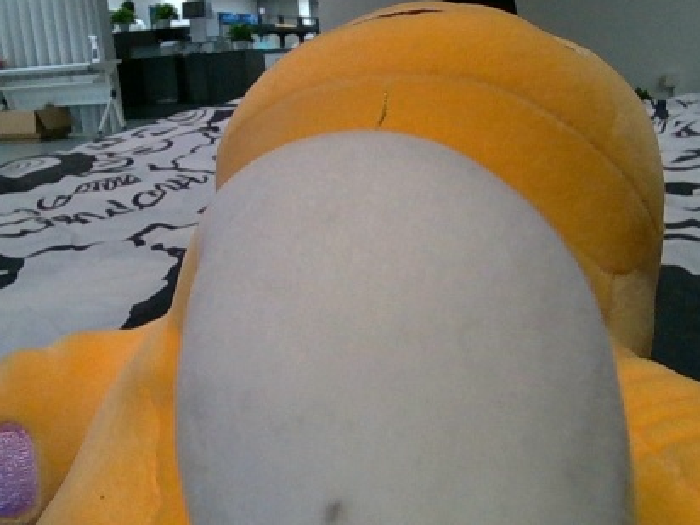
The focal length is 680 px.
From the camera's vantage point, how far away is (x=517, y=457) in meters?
0.081

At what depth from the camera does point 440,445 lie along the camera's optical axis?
0.079 metres

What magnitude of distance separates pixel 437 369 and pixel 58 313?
0.339 meters

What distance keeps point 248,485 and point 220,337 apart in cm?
2.1

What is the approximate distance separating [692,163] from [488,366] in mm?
661

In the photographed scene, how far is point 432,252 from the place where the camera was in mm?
92

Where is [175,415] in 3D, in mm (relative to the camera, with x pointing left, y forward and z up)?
(26, 99, -22)

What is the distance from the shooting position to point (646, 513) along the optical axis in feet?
0.313

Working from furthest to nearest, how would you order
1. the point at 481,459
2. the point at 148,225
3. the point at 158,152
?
the point at 158,152 → the point at 148,225 → the point at 481,459

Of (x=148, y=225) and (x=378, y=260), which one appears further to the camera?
(x=148, y=225)

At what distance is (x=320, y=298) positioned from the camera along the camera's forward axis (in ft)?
0.291

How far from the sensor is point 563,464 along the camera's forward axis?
8.3 cm

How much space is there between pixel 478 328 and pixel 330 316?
0.019m

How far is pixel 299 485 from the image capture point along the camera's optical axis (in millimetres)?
79

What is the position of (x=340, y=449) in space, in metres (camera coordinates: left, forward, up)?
(0.001, 0.079, -0.022)

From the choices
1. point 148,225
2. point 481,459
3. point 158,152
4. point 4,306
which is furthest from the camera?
point 158,152

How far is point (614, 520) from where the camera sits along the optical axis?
0.086 metres

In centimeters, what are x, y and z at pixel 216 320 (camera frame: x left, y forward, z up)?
(1.9, 9.6, -0.8)

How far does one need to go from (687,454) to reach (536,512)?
0.034 metres

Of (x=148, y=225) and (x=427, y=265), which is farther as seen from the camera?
(x=148, y=225)

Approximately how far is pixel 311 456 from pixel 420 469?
1.3 centimetres

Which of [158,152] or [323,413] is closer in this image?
[323,413]

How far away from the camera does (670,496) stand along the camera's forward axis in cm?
9.5
